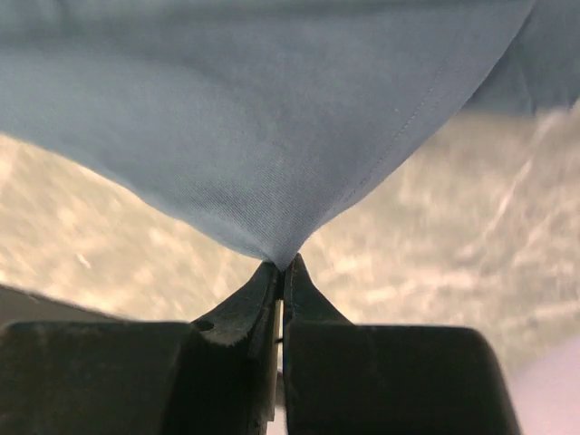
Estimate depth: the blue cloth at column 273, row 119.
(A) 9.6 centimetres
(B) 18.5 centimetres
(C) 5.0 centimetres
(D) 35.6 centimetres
B

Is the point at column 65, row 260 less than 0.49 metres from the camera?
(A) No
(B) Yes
B

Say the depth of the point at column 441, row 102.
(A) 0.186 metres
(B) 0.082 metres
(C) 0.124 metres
A

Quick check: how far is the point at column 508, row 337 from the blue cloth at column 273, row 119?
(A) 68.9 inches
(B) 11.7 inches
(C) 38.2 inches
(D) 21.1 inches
B

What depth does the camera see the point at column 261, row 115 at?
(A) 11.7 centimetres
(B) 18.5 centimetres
B

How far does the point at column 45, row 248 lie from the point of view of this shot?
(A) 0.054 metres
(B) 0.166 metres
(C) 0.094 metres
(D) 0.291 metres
D

